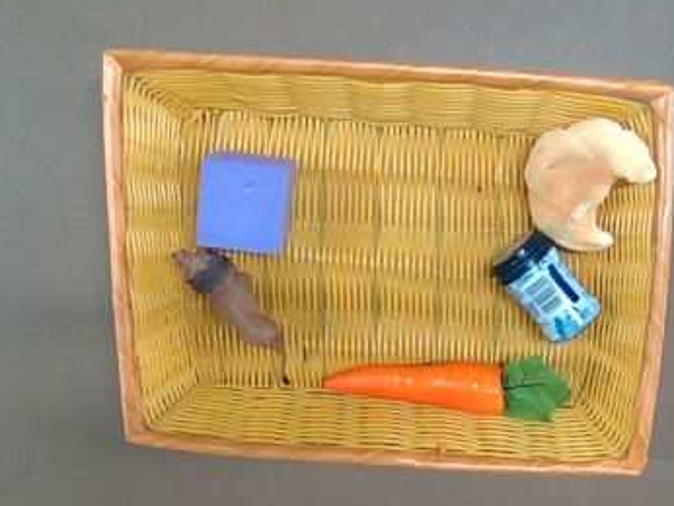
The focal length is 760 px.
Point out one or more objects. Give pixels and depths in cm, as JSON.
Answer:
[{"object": "yellow wicker tray", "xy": [139, 248], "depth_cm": 56.1}]

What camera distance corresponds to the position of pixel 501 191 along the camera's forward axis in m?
0.58

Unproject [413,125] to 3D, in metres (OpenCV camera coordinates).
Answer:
(0.059, -0.095, 0.575)

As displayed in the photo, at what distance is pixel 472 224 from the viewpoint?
582 millimetres

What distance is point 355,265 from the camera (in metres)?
0.59

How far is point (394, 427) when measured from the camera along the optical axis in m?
0.57

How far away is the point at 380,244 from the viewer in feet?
1.94

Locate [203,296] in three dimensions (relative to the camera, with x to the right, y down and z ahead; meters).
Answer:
(-0.102, 0.035, 0.600)

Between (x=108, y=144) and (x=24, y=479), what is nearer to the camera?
(x=108, y=144)

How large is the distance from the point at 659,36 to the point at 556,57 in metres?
0.08

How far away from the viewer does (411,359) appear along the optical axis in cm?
59.6

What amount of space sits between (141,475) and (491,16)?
462 mm

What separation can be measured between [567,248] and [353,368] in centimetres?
19.3

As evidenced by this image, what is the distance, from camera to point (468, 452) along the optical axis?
54.7 cm

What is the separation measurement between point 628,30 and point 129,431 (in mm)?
474

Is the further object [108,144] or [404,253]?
[404,253]

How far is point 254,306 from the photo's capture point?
1.871 feet

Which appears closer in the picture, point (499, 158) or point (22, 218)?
point (499, 158)
